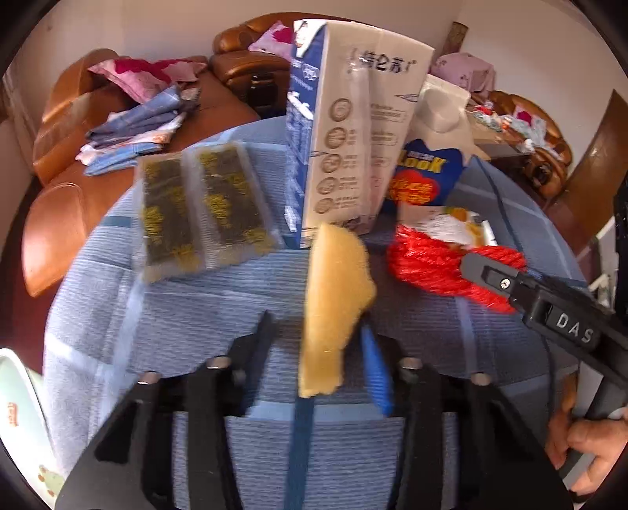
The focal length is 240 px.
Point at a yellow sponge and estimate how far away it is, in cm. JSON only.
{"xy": [333, 303], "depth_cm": 10.7}
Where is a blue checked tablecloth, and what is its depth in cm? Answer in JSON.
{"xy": [197, 313], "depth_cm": 12.0}
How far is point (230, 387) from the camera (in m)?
0.07
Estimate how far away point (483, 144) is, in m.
0.81
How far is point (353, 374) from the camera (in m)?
0.12
